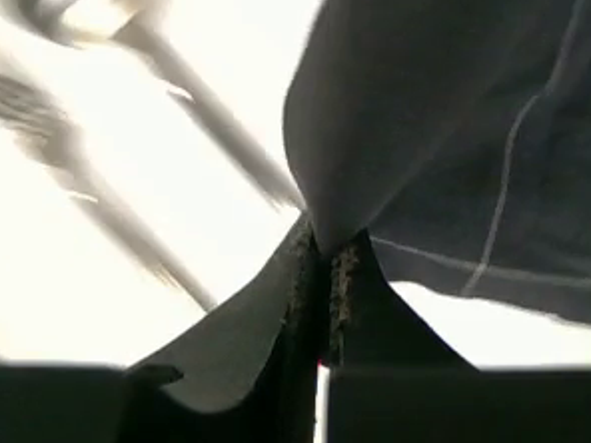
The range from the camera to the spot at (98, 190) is 332 mm.
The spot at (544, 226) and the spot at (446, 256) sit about 37 mm from each other.
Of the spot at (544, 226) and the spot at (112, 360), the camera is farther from the spot at (112, 360).
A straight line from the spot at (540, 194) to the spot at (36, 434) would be 245 mm long.
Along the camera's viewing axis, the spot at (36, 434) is 35 mm out.
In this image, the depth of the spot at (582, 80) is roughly 232 mm.
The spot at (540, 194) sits 261 mm from the camera.
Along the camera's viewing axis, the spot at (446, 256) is 286 mm out.
